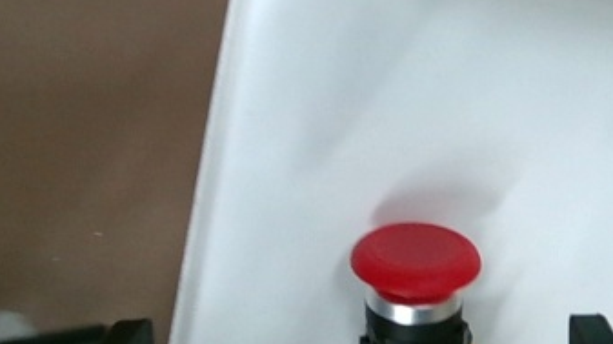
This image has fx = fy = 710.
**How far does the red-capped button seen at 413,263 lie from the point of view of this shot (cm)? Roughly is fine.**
20 cm.

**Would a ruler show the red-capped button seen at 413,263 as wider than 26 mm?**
Yes.

